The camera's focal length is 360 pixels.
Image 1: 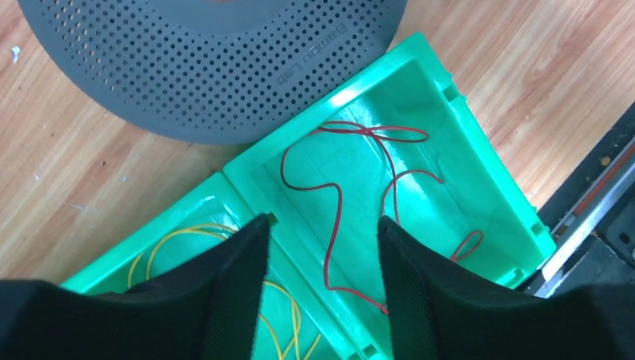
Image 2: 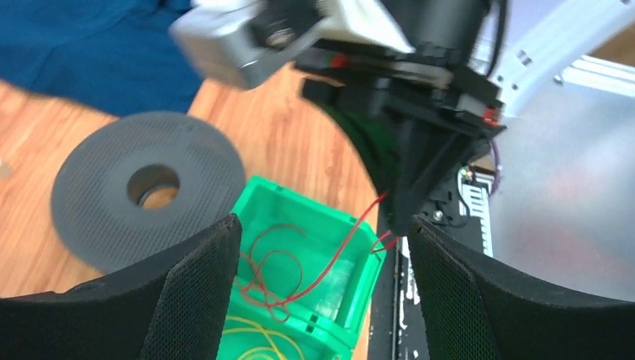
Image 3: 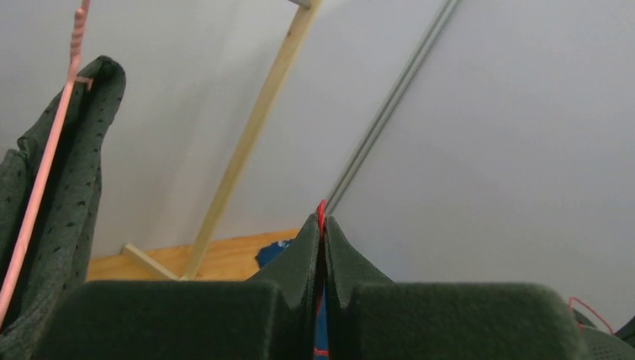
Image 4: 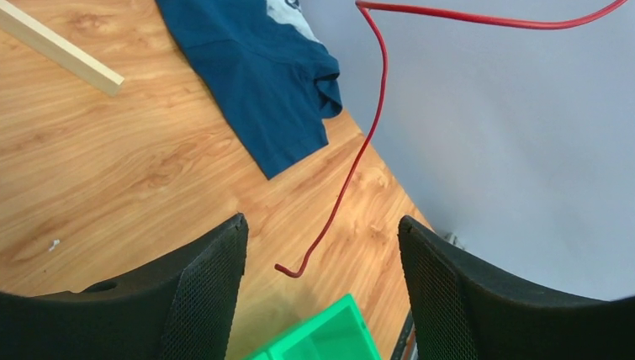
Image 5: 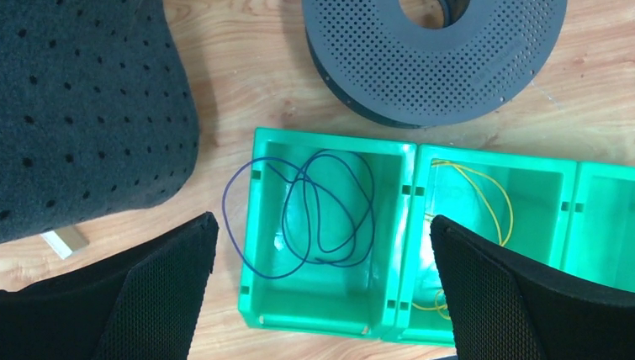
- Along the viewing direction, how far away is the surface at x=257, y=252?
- about 275 millimeters
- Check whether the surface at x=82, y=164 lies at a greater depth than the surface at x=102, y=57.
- nope
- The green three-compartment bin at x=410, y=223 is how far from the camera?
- about 268 millimeters
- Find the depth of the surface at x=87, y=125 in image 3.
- about 290 millimeters
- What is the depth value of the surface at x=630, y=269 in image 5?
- about 333 millimeters
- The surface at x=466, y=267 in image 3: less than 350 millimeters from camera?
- nope
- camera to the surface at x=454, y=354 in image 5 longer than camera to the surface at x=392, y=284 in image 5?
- yep
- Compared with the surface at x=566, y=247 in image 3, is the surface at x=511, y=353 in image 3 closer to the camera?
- yep
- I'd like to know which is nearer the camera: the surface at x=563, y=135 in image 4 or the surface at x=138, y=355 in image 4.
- the surface at x=138, y=355 in image 4
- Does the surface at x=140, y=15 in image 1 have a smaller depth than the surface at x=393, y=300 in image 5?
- yep
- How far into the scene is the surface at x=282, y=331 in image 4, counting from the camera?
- about 399 millimeters
